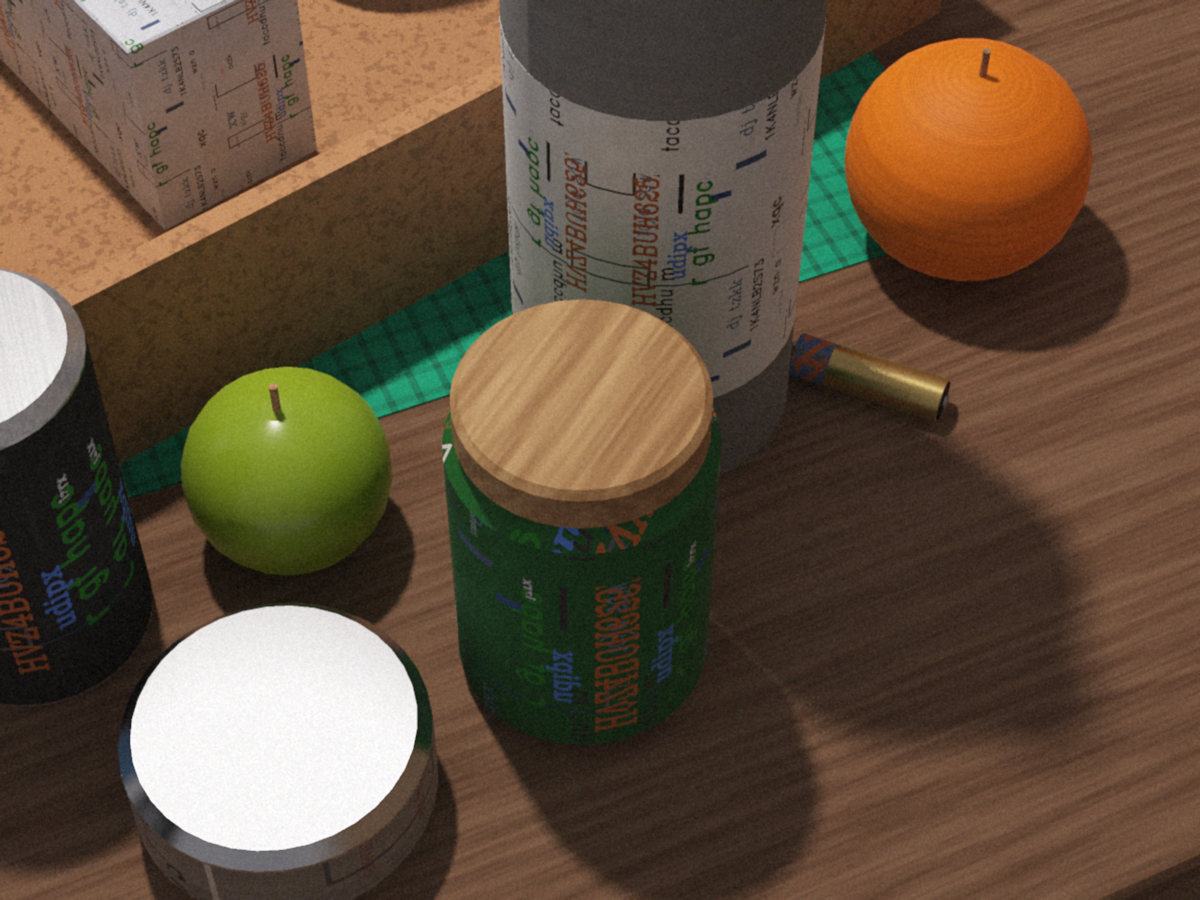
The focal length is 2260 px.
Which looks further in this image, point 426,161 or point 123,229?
point 123,229

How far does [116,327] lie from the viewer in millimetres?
667

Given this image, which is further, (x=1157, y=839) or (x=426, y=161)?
(x=426, y=161)

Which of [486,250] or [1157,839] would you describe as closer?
[1157,839]

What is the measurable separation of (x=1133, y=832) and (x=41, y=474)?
0.313 meters

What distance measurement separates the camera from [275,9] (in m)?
0.735

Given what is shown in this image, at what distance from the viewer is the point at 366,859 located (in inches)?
23.58

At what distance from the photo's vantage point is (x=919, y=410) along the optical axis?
71.4 centimetres

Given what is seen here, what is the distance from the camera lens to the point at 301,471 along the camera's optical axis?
2.106 feet

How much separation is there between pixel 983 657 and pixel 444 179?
22.6 cm

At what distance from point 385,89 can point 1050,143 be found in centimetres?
24.5

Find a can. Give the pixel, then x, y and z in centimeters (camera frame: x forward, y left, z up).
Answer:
(280, 756), at (60.3, 8.5, -8.2)

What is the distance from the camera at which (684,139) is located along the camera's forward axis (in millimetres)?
587

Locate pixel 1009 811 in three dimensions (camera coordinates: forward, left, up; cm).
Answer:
(63.2, -11.5, -10.1)

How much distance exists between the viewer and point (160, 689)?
61.6 centimetres

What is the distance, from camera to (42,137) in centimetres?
79.6

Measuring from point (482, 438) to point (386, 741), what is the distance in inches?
3.74

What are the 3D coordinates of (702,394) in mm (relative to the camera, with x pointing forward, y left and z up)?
(574, -26, 14)
